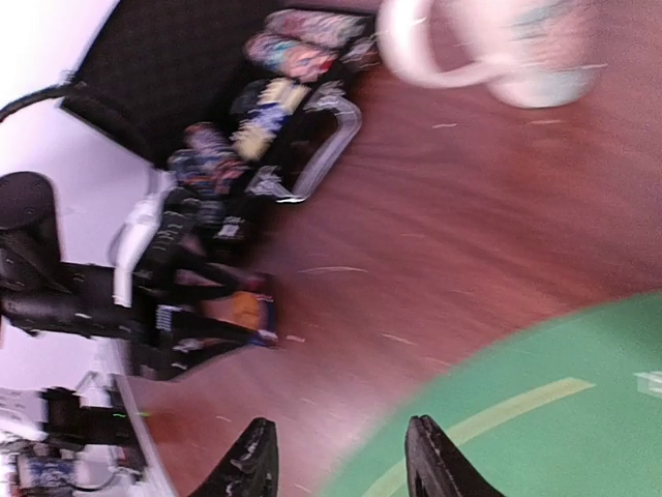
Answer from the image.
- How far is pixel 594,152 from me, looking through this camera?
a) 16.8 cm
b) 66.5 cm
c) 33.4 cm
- a)
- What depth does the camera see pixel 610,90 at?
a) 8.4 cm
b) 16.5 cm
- b)
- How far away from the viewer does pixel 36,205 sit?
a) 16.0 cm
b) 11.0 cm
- a)
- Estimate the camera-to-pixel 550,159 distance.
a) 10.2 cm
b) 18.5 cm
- b)
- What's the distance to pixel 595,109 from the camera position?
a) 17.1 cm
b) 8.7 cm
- a)
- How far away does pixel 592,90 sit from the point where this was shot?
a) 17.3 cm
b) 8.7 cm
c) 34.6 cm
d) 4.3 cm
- a)
